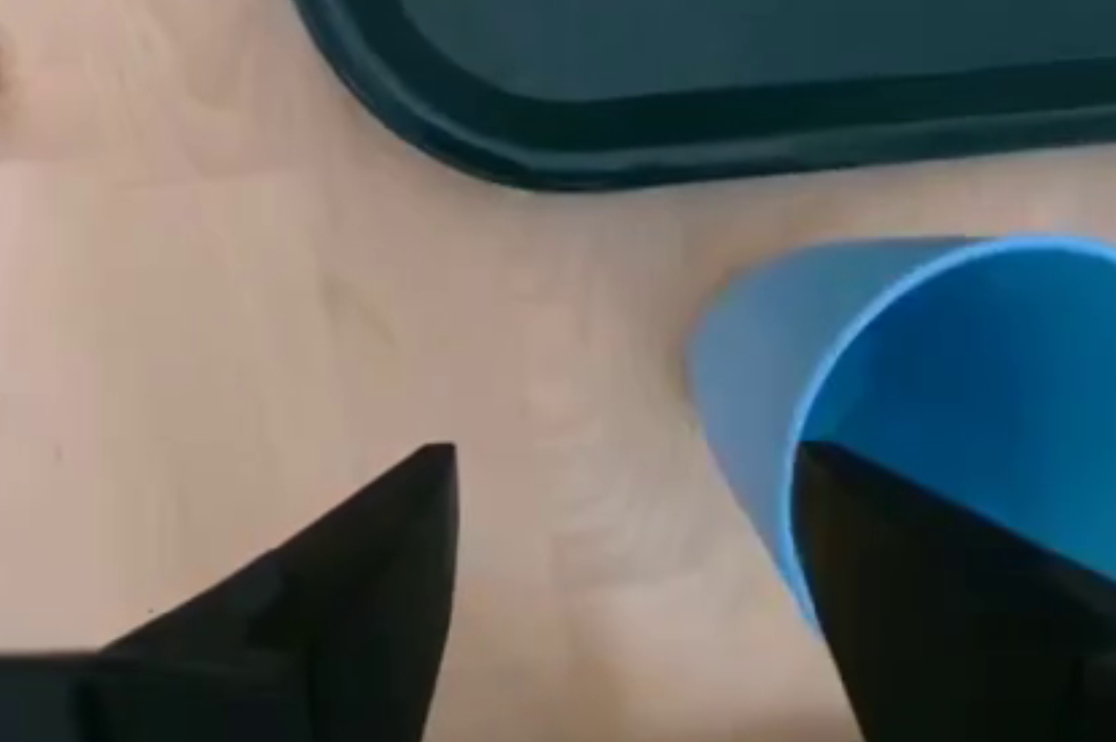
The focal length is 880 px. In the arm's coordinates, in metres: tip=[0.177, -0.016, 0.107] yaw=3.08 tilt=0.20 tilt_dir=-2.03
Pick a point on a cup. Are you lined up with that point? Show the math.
Cup: pixel (931, 326)
Spot straight below the gripper: (549, 328)
Gap right in the picture ≈ 0.090 m
Gap up in the picture ≈ 0.003 m
Picture right, in the arm's axes = (cos(yaw), sin(yaw)) = (cos(3.08), sin(3.08)) = (-0.998, 0.062)
Picture up, in the arm's axes = (-sin(yaw), cos(yaw)) = (-0.062, -0.998)
Move = gap right · picture right + gap up · picture up = 0.090 · (-0.998, 0.062) + 0.003 · (-0.062, -0.998) = (-0.090, 0.003) m
Target = tip + move = (0.177, -0.016) + (-0.090, 0.003) = (0.087, -0.013) m
Distance to move = √((-0.090)² + 0.003²) = 0.090 m
Lined up (within 0.02 m)? 0.090 ≥ 0.02, so no
